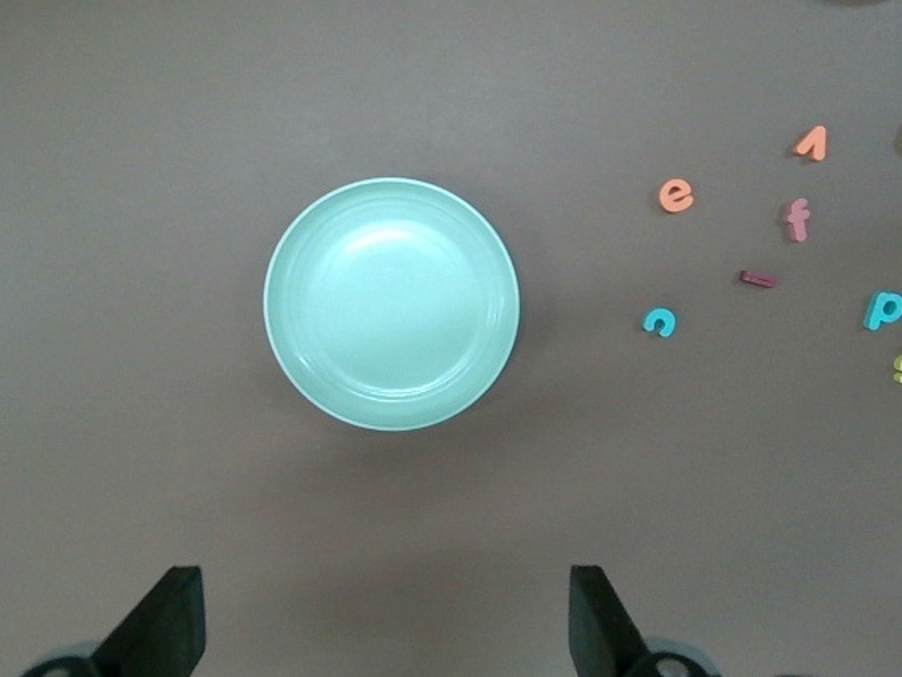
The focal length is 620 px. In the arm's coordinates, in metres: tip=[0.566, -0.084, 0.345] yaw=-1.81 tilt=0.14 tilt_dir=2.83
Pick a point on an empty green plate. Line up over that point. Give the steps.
Empty green plate: pixel (391, 301)
Going straight down, the gripper lands at: (418, 326)
Gap right in the image ≈ -0.021 m
Gap up in the image ≈ 0.020 m
Image right, in the arm's axes = (cos(yaw), sin(yaw)) = (cos(-1.81), sin(-1.81)) = (-0.237, -0.972)
Image up, in the arm's axes = (-sin(yaw), cos(yaw)) = (0.972, -0.237)
Move = gap right · image right + gap up · image up = -0.021 · (-0.237, -0.972) + 0.020 · (0.972, -0.237) = (0.024, 0.016) m
Goal = tip + move = (0.566, -0.084) + (0.024, 0.016) = (0.590, -0.068) m
Length of the move = √(0.024² + 0.016²) = 0.029 m
Lined up before the move (within 0.02 m)? 0.029 ≥ 0.02, so no
